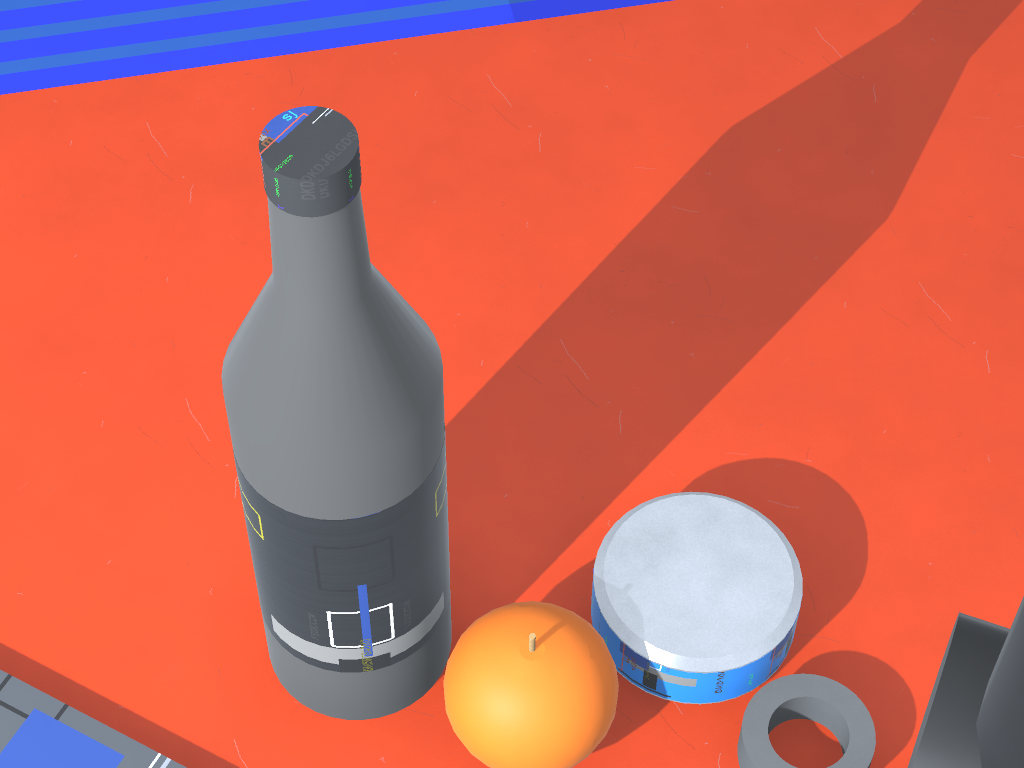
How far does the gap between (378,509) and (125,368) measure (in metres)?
0.263

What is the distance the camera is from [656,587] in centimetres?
85.6

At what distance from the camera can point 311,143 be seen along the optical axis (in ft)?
2.094

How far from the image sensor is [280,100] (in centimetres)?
106.2

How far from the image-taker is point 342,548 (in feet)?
2.471

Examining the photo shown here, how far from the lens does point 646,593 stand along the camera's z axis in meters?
0.854

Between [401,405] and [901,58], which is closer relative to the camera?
[401,405]

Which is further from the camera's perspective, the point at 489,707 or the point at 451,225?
the point at 451,225

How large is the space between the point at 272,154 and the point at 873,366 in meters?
0.411

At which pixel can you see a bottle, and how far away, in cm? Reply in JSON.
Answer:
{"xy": [339, 442], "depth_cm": 70.6}

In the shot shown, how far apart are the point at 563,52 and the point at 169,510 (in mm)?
328

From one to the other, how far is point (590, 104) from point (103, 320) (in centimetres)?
26.6

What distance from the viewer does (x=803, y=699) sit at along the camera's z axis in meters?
0.847

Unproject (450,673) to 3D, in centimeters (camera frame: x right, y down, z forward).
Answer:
(-2.4, 11.2, 82.1)

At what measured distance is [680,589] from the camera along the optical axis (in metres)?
0.856

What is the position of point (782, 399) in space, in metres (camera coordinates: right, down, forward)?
(0.121, 0.007, 0.955)

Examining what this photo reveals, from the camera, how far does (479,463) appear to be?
3.062 ft

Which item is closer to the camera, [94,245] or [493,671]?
[493,671]
